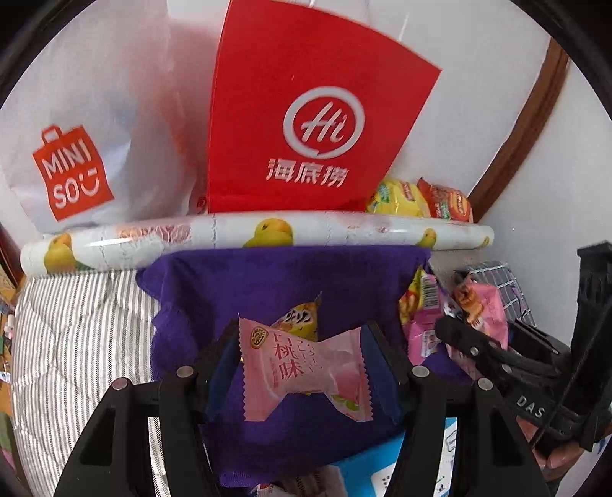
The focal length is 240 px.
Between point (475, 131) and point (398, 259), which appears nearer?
point (398, 259)

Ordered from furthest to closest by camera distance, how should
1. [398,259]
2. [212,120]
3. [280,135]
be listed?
[398,259] > [280,135] > [212,120]

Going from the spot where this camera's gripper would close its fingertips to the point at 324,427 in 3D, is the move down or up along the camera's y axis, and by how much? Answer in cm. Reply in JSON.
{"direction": "down", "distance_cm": 10.8}

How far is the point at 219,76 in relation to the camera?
0.140 metres

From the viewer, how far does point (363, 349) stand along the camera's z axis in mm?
102

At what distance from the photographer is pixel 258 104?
0.174 meters

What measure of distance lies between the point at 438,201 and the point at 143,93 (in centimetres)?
53.0

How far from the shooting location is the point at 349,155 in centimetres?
24.4

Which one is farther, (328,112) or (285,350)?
(328,112)

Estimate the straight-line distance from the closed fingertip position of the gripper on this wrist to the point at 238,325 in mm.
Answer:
40

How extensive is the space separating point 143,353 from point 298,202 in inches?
9.69

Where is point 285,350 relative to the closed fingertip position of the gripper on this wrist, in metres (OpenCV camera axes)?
(-0.007, 0.004, -0.027)

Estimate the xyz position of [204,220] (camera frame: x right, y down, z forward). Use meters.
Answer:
(-0.095, -0.044, 0.213)

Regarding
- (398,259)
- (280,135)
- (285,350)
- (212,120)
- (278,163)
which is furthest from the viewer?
(398,259)

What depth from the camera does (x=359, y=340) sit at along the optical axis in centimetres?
11.7

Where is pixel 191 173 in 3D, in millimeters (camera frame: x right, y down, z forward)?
(-132, -110, 244)

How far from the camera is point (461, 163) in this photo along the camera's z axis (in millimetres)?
446

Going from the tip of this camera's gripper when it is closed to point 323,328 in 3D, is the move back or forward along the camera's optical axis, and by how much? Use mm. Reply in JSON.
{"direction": "forward", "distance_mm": 108}

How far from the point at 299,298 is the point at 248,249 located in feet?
0.247

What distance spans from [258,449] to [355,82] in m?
0.332

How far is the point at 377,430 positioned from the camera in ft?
0.553

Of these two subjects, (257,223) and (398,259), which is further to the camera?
(398,259)

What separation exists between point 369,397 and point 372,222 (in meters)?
0.230

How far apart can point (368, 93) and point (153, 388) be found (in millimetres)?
273

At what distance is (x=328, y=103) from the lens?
7.30 inches

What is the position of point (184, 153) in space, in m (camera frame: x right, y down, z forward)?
(-0.131, -0.125, 0.217)

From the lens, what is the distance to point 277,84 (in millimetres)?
161
